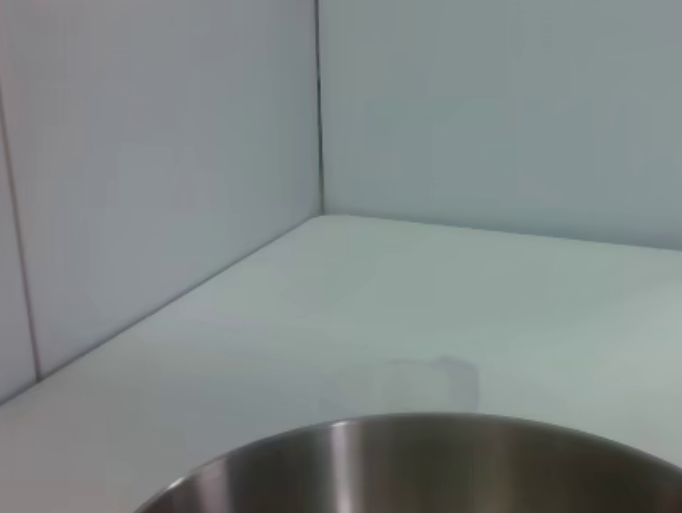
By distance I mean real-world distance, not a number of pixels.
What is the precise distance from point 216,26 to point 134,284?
0.690 feet

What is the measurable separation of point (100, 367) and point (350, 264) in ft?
0.839

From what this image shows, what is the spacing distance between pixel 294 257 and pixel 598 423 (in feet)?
1.202

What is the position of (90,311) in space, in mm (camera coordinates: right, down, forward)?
(-168, 37, 698)

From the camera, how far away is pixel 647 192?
0.885 metres

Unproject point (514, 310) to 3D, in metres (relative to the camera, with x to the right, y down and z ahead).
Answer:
(0.128, 0.039, 0.756)

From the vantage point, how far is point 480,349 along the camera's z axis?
27.21 inches

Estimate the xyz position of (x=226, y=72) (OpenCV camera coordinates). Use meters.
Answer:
(-0.090, -0.144, 0.820)

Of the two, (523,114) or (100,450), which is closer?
(100,450)

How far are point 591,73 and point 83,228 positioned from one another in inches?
17.51

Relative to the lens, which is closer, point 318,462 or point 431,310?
point 318,462

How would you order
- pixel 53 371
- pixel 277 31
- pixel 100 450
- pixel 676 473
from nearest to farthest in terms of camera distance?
1. pixel 676 473
2. pixel 100 450
3. pixel 53 371
4. pixel 277 31

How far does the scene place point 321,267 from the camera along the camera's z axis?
2.823ft

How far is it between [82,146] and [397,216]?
385 millimetres

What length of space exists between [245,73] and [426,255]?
21.4 cm

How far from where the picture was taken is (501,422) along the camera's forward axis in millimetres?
415

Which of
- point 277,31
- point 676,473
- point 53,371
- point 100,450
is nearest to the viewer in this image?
point 676,473

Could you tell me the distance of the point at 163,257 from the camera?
2.527 feet

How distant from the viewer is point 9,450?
1.897 feet

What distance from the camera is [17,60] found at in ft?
1.997

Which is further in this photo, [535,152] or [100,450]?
[535,152]

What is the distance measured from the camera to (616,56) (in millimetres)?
861

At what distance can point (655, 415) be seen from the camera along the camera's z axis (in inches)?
23.33
